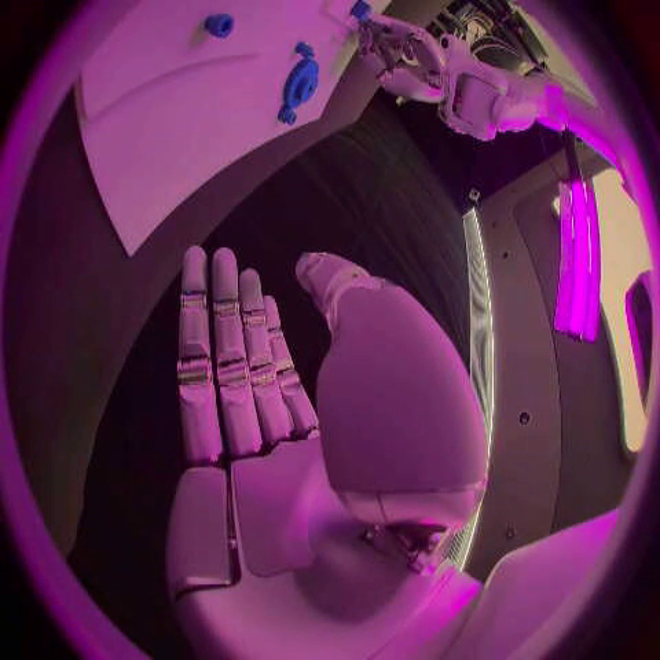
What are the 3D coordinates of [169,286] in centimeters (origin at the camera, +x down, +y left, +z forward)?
(-4.8, 21.8, 20.0)

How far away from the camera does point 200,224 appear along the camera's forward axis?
221 mm

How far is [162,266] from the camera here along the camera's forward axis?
187mm

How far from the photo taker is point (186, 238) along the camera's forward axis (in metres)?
0.208

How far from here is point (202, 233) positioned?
0.228 meters

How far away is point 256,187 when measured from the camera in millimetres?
293

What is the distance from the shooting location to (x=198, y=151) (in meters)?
0.123

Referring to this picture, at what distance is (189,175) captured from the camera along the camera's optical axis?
12.9 centimetres

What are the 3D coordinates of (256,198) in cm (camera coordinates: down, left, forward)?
(-19.6, 12.9, 29.7)

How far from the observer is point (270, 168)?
1.013 feet

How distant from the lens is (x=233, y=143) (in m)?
0.156
